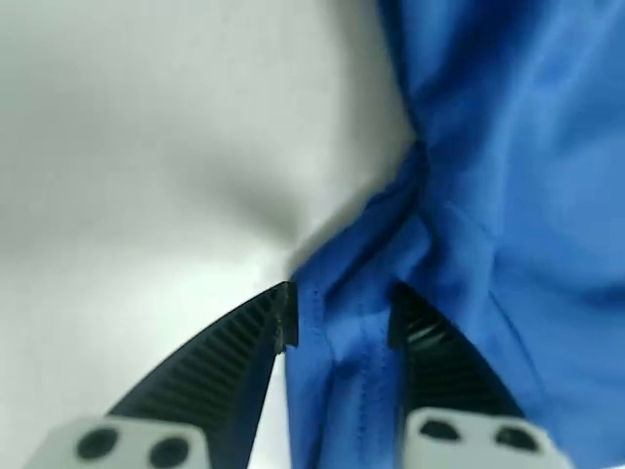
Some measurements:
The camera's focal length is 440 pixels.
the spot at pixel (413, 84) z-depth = 12.4 cm
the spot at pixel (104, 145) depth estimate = 12.3 cm
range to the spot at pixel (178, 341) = 14.3 cm
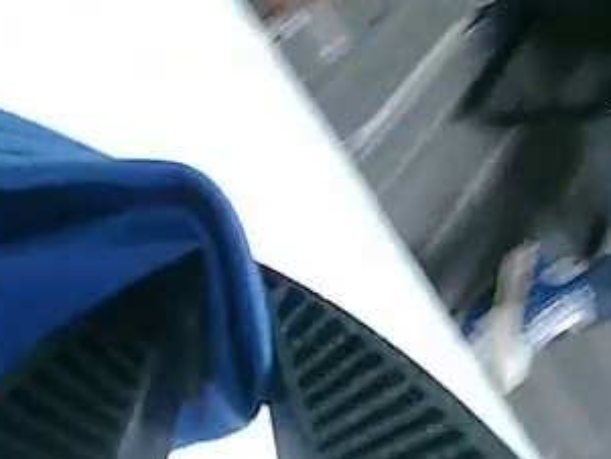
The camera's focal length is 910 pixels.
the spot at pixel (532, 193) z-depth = 196.9 cm
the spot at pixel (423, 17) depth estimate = 182.3 cm
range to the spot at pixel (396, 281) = 46.3 cm
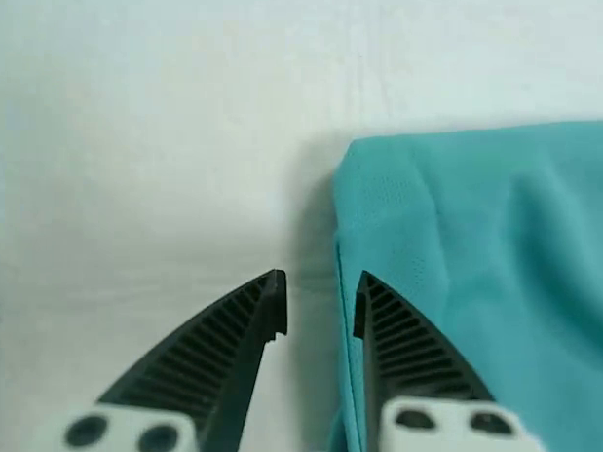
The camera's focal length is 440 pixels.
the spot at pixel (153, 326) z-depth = 16.4 cm
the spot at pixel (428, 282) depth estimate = 13.5 cm
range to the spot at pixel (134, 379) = 8.7 cm
